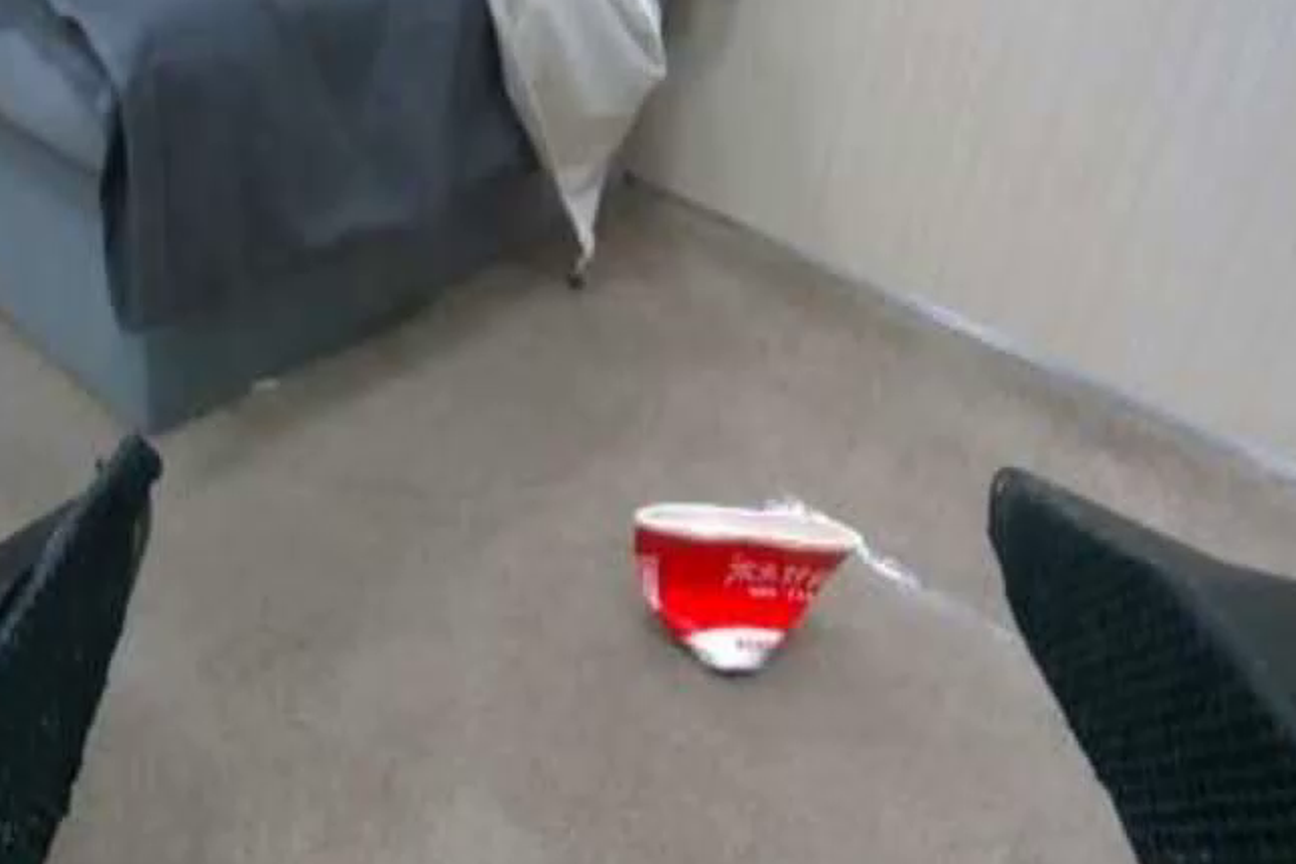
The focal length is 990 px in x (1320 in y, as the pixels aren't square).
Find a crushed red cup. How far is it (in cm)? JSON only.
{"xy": [736, 577], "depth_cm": 70.8}
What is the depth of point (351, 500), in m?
0.802
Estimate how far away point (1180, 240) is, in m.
0.990
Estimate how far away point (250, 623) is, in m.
0.694
